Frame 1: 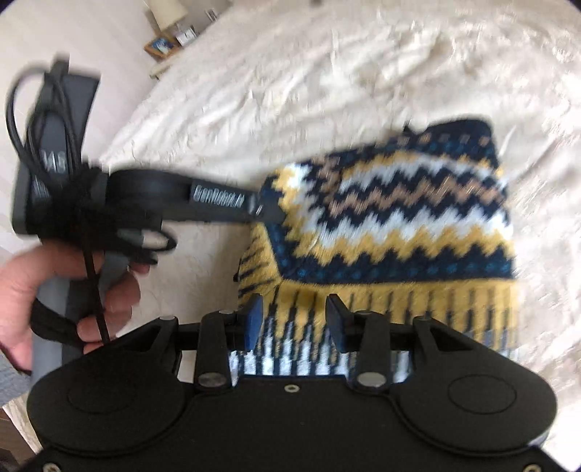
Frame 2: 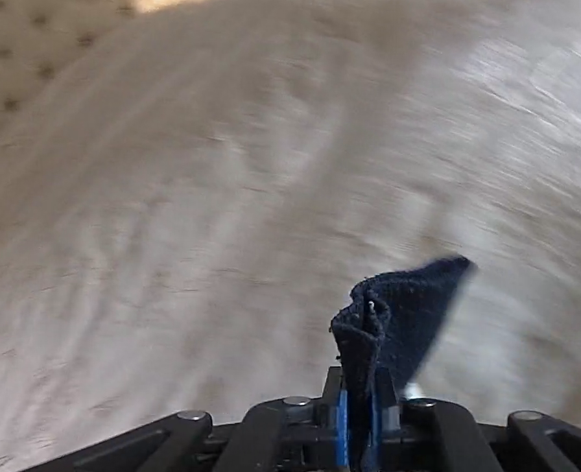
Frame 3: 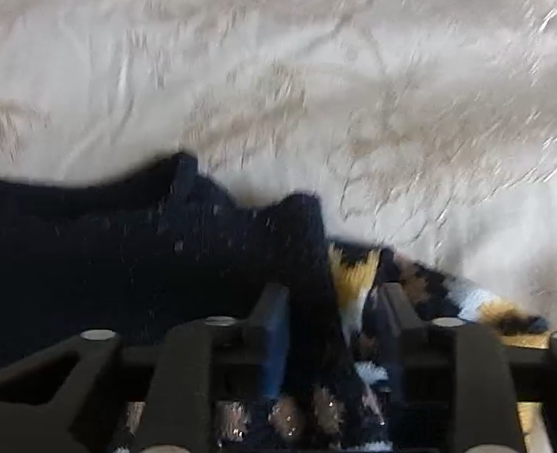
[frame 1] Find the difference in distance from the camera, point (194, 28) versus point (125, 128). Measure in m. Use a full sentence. Point (194, 28) is farther from the camera than point (125, 128) by 0.549 meters.
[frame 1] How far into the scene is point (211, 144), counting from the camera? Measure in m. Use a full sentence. The depth of point (211, 144) is 0.345 meters.
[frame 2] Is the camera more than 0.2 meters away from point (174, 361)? Yes
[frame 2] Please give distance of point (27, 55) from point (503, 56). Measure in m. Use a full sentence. From point (27, 55) to point (503, 56) it is 1.363 meters.
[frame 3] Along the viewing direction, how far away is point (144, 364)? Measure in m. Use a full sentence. The distance between the camera and point (144, 364) comes out to 0.091 meters.
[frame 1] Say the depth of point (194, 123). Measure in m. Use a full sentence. The camera sees point (194, 123) at a depth of 0.405 meters.
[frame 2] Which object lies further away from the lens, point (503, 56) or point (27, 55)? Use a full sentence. Between point (27, 55) and point (503, 56), the one that lies farther from the camera is point (27, 55).
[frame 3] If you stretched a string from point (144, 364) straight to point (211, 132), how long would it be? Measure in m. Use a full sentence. Point (144, 364) and point (211, 132) are 0.137 meters apart.
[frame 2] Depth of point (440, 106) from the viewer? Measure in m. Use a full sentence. The range from the camera to point (440, 106) is 0.302 meters.
